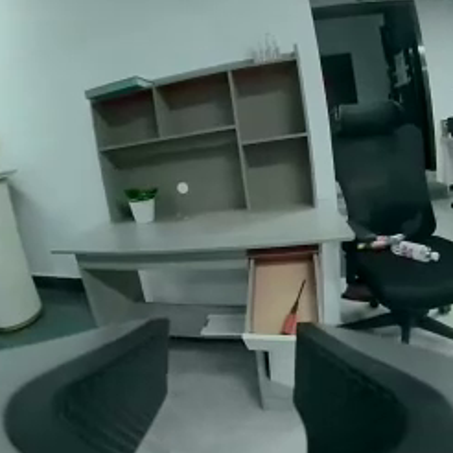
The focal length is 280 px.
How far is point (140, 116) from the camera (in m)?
1.294
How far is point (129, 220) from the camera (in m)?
1.336
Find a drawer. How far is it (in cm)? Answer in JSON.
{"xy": [277, 273], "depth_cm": 84.2}
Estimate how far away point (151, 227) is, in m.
1.165
